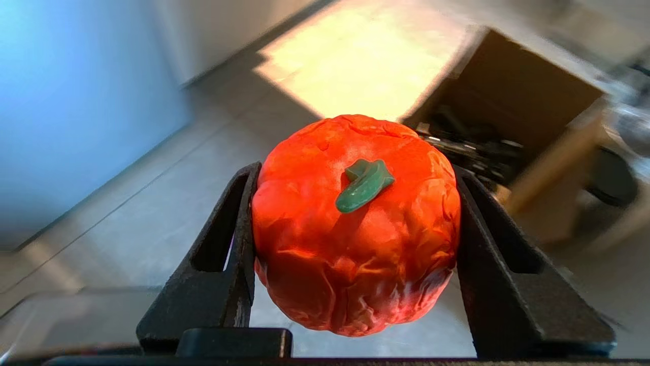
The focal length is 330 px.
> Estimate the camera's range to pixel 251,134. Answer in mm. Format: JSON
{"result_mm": 1127}
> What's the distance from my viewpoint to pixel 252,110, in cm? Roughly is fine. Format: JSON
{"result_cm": 118}
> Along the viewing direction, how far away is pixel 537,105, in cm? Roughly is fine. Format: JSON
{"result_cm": 103}
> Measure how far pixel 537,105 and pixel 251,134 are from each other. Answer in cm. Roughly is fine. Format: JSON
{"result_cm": 94}
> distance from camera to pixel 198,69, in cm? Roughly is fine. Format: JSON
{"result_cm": 108}
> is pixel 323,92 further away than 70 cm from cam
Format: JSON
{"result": true}
